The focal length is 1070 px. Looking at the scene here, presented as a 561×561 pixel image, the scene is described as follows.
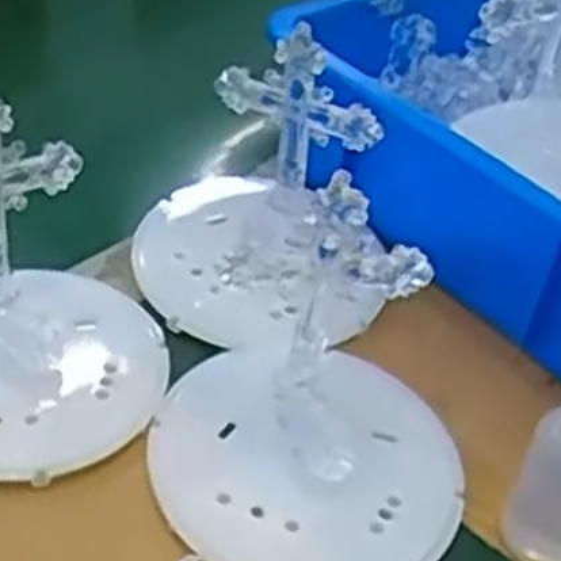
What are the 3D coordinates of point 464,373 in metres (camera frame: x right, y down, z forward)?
(0.088, 0.045, 0.532)

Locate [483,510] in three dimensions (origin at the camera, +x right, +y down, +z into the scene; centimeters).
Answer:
(9.1, 10.3, 50.2)

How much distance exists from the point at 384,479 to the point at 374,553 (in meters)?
0.033

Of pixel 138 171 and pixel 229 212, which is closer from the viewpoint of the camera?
pixel 229 212

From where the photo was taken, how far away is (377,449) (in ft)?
1.525

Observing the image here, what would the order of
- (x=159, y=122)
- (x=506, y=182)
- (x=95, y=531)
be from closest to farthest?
(x=95, y=531) → (x=506, y=182) → (x=159, y=122)

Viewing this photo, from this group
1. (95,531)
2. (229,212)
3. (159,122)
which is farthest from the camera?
(159,122)

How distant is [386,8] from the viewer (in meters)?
0.614

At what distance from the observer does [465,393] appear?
52.4cm

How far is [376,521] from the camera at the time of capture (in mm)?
439

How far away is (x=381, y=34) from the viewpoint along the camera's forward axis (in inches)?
24.40

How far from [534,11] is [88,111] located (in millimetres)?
532

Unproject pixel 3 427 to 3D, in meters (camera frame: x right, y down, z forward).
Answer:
(-0.117, 0.062, 0.448)

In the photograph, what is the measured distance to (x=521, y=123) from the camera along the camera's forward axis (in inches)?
22.87

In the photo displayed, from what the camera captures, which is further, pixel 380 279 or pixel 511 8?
pixel 511 8

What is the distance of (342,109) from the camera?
0.509m

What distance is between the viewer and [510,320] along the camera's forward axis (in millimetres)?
521

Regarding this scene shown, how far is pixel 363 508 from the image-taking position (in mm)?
441

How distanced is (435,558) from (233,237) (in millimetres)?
197

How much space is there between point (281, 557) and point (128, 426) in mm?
87

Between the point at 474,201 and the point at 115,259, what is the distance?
0.185 meters

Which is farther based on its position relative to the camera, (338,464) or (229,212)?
(229,212)

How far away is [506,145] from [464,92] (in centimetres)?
8.3
